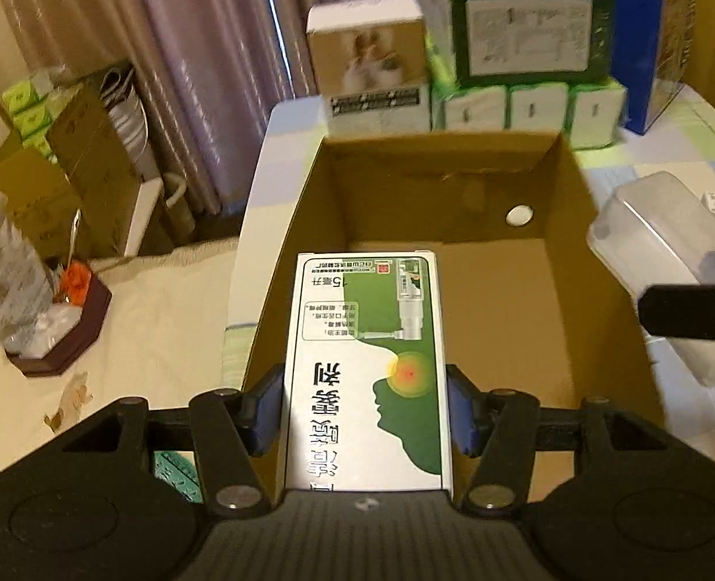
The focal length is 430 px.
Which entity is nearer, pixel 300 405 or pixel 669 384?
pixel 300 405

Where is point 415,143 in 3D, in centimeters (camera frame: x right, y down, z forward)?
(4.9, -12.5, 35.0)

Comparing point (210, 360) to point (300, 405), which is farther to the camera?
point (210, 360)

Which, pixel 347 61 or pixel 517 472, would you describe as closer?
pixel 517 472

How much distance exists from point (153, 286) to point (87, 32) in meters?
1.146

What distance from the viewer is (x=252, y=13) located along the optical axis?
122.4 cm

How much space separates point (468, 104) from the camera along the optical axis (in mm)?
460

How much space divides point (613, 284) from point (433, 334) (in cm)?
16.6

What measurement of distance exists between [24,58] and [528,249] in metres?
1.871

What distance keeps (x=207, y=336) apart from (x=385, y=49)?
0.566 meters

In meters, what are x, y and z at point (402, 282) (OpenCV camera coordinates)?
(0.016, -0.003, 0.154)

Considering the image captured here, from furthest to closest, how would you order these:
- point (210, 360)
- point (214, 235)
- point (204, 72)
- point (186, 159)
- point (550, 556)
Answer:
point (214, 235) > point (186, 159) > point (204, 72) > point (210, 360) > point (550, 556)

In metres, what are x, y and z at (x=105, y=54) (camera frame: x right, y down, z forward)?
(-0.960, -0.871, 1.247)

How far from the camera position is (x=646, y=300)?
0.132 m

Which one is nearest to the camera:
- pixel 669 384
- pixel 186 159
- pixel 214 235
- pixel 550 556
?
pixel 550 556

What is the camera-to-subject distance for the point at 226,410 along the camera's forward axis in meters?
0.094

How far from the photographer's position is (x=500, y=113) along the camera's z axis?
0.470 meters

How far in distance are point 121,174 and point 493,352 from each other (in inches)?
47.01

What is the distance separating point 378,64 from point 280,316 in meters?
0.342

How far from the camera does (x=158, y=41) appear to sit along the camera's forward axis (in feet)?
3.996

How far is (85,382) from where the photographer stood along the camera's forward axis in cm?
73.3

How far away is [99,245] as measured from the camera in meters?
0.956

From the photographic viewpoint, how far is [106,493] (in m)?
0.056
